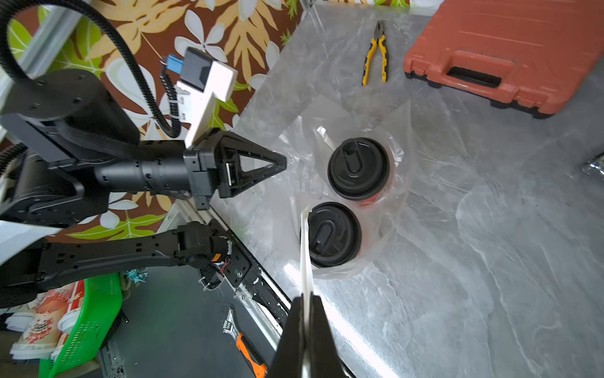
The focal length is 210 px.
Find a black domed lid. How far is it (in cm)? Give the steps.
Location: (359, 164)
Edges: (327, 169), (389, 169)
Size in the image = 389 - 327 = 62 px
Physical size ≈ 8.5 cm
Distance from the camera = focal length * physical size / size in the image = 210 * 8.5 / 62 = 28.8 cm
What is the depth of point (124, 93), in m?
0.511
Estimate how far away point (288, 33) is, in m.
0.769
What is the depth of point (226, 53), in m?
0.646
